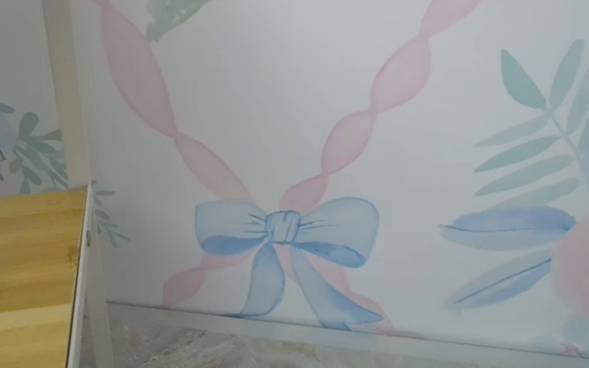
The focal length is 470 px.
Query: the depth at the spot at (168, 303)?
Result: Roughly 41.4 centimeters
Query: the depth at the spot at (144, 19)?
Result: Roughly 29.8 centimeters
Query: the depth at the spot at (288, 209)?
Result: Roughly 36.7 centimeters
